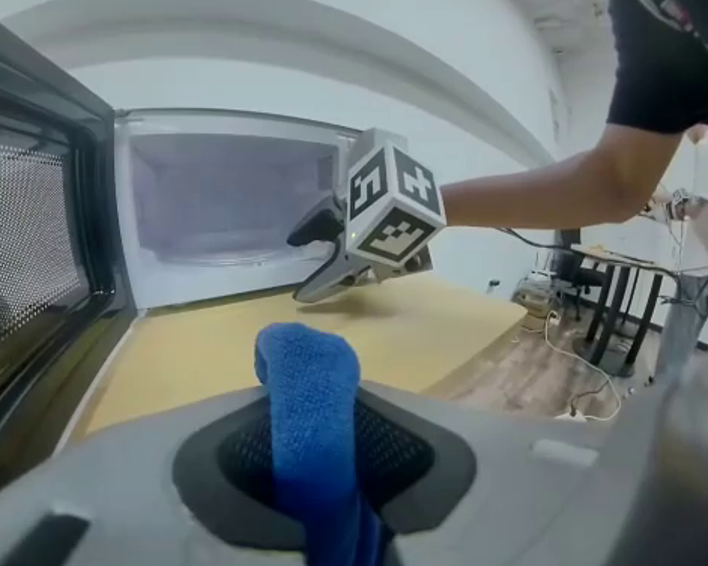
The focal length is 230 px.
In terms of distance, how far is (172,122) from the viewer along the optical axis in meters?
0.167

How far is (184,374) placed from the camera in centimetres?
15.6

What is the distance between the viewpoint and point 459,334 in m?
0.266

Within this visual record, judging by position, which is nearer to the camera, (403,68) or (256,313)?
(256,313)

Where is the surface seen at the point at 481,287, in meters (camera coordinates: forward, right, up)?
(1.582, 0.928, -0.039)

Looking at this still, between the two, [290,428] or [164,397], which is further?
[164,397]

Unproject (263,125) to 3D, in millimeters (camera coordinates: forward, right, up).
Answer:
(233, -108, 199)

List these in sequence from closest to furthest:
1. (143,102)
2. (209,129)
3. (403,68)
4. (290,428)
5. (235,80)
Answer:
(290,428) < (209,129) < (143,102) < (235,80) < (403,68)

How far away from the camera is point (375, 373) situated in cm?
19.4

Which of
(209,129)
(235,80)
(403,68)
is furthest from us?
(403,68)

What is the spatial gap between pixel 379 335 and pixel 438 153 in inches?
41.00

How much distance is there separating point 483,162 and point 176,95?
1506mm

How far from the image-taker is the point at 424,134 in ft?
2.926

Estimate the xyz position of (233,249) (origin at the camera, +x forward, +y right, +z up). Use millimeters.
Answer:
(369, -215, 59)

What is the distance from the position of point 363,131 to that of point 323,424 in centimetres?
38.0

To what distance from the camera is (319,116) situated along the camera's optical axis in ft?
2.075

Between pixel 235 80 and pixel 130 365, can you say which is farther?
pixel 235 80

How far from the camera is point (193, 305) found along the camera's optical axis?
26.0cm

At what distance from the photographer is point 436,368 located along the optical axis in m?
0.206

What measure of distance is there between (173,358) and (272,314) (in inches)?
4.98

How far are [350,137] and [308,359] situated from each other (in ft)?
1.144

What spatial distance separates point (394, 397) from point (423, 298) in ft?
0.923

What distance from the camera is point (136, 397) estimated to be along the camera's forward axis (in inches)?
4.69
